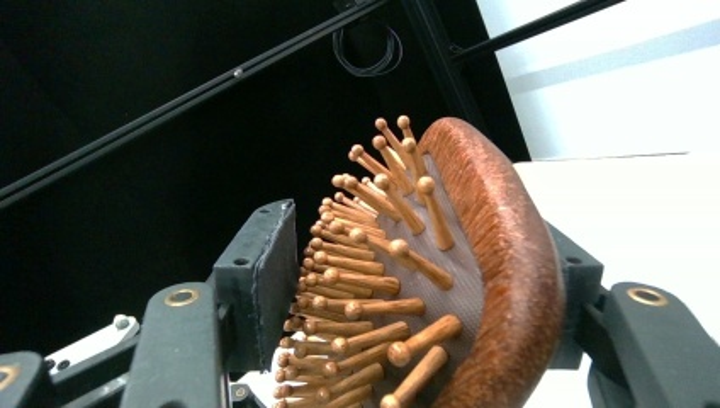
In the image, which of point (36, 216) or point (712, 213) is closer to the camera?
point (712, 213)

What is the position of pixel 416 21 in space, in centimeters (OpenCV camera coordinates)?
(21.2, -66.7, 134.4)

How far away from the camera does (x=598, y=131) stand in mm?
1394

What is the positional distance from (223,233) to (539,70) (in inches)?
51.62

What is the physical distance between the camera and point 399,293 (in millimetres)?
101

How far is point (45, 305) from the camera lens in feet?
3.40

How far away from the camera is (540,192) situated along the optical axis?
1.494ft

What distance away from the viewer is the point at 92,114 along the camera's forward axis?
1.03 m

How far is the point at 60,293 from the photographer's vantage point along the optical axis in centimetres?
104.7

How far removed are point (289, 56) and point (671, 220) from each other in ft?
3.72

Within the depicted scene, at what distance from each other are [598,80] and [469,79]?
1.443 feet

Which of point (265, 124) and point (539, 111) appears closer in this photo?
point (265, 124)

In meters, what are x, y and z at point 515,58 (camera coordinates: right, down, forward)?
(0.623, -0.578, 1.463)

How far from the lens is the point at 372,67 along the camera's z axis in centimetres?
140.1

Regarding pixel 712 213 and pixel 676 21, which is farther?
pixel 676 21

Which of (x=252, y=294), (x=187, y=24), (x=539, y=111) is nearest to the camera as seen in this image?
(x=252, y=294)

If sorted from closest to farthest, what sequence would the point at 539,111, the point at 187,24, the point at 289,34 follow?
the point at 187,24 → the point at 289,34 → the point at 539,111

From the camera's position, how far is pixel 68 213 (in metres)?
1.02

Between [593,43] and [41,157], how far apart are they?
1726mm

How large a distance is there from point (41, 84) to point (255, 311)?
128.0cm

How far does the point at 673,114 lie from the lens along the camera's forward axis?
1.19 metres

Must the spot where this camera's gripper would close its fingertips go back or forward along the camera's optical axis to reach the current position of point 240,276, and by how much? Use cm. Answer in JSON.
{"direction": "back", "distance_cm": 2.8}

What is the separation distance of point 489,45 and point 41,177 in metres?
1.39

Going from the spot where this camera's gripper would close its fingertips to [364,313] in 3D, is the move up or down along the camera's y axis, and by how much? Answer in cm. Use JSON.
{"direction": "down", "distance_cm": 2.2}

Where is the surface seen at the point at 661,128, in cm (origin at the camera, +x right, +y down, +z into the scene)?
(102.3, -25.5, 123.8)

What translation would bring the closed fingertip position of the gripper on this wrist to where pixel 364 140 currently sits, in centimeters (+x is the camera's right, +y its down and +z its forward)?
(1.1, -25.1, 131.0)

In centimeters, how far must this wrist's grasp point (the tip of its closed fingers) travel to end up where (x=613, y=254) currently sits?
29.5
